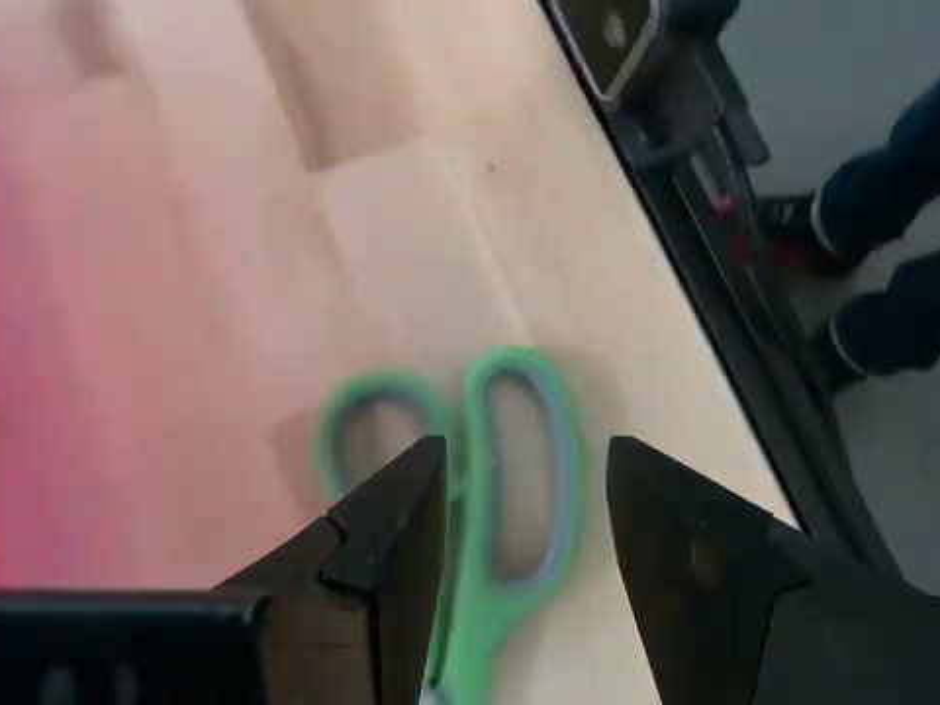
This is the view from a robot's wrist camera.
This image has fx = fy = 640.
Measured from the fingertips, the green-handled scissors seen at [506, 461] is 83 mm away.
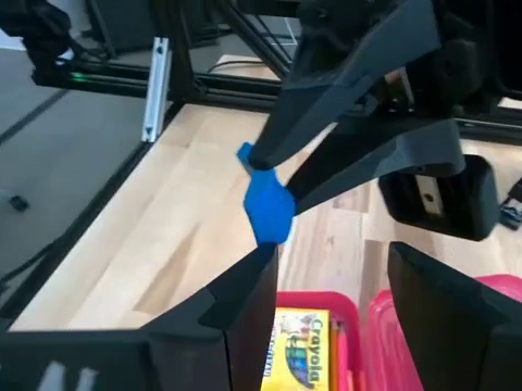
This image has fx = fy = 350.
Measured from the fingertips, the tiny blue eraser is 27 mm away.
